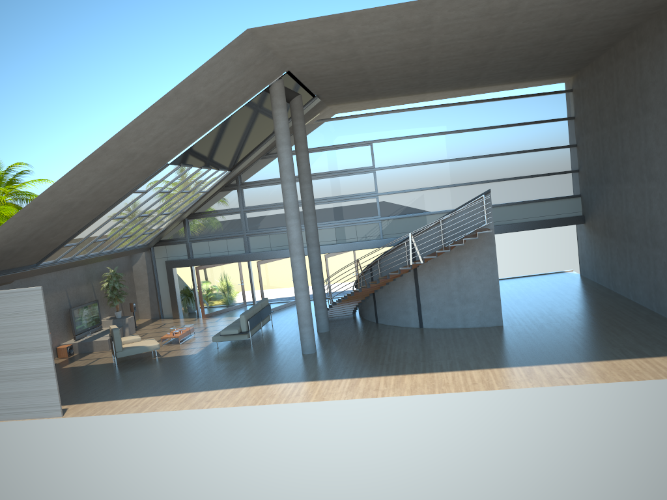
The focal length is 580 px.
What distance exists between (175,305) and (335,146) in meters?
8.65

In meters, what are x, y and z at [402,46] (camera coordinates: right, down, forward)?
(1.57, -4.66, 13.22)

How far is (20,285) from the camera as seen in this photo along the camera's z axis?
1663 centimetres

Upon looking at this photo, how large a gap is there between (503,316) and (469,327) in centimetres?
146

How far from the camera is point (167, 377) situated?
14087 mm

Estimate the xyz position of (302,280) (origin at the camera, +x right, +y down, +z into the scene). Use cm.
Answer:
(-78, 77, 1462)

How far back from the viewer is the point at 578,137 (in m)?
20.2

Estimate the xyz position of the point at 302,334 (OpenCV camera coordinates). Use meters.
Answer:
(-0.79, 2.17, 14.76)

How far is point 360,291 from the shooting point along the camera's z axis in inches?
641

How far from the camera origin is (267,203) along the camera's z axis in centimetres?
2108

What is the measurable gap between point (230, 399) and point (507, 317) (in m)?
8.32

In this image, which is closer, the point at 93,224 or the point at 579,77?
the point at 93,224

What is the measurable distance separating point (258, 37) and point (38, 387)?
27.8 feet

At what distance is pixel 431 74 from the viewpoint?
662 inches

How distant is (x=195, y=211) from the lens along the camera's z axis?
2182 cm

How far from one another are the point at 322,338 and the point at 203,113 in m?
6.96

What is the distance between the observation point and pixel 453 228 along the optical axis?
15.3 metres

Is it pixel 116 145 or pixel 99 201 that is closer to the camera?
pixel 116 145

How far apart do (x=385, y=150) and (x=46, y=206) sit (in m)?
11.6

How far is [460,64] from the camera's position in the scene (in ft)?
52.3

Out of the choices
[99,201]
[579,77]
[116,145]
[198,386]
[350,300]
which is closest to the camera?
[116,145]

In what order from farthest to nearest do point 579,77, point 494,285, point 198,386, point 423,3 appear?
point 579,77
point 494,285
point 198,386
point 423,3

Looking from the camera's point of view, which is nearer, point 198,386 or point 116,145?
point 116,145
